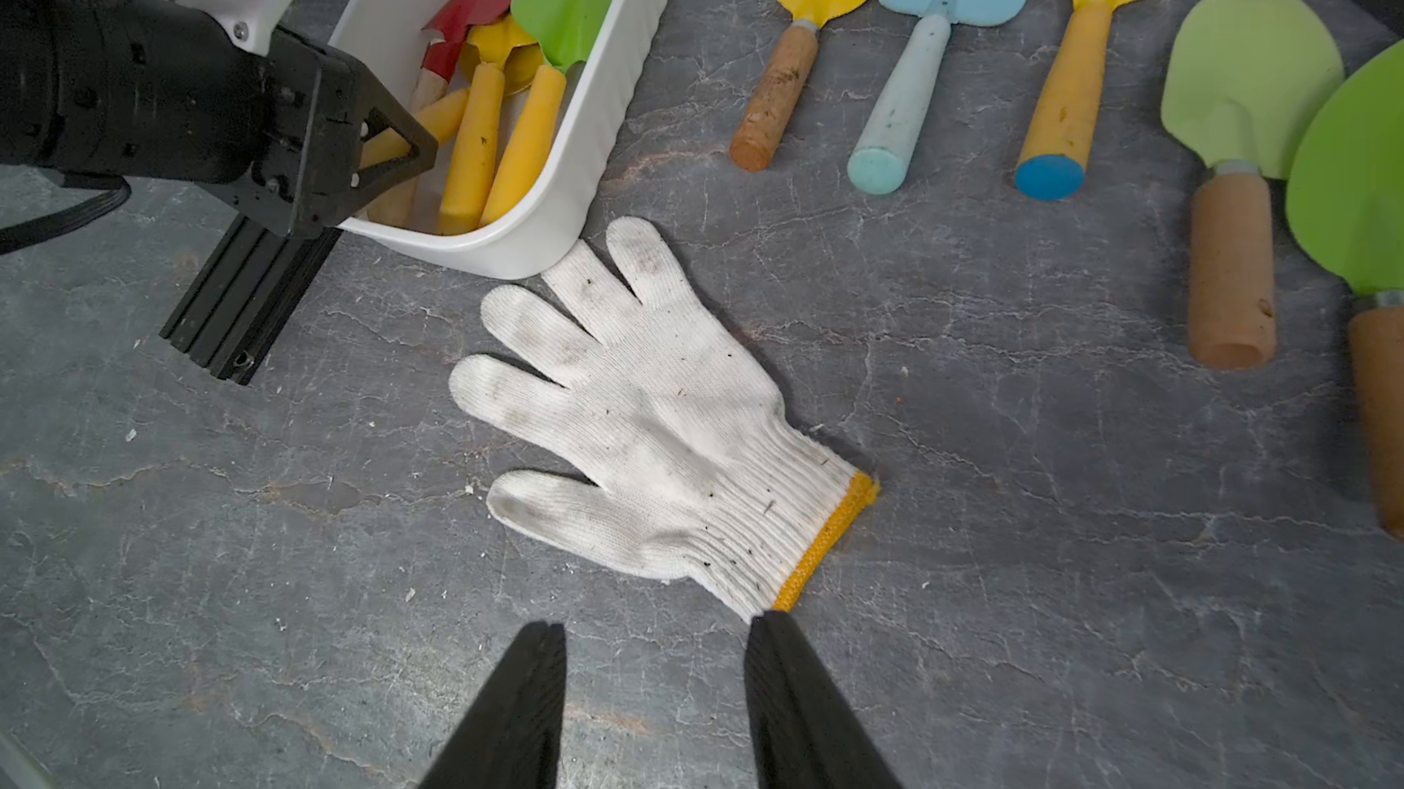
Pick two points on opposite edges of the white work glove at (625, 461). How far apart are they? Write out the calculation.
Physical size ≈ 12.9 cm
Edges: (537, 538), (749, 355)
Apparent size = √((749 − 537)² + (538 − 355)²) = 280 px
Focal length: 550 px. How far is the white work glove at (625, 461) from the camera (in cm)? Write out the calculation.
Depth = focal length × physical size / apparent size = 550 × 12.9 / 280 = 25.3 cm
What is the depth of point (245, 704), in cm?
27.8
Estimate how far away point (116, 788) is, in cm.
28.0
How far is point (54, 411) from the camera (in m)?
0.363
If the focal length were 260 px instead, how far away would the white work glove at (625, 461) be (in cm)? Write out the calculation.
Depth = focal length × physical size / apparent size = 260 × 12.9 / 280 = 12.0 cm
